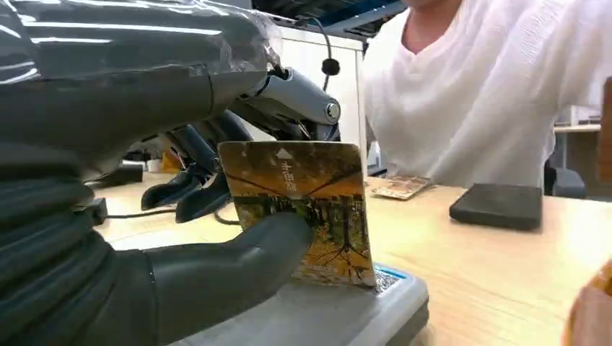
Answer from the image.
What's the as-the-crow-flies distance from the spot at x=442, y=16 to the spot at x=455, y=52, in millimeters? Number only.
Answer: 72
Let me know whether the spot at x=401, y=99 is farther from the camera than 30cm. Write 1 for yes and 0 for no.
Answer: 1
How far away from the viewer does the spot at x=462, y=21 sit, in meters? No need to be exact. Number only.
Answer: 0.53
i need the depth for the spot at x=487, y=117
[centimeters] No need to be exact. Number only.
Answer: 54
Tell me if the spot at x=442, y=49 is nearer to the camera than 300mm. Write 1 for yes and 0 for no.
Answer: 0
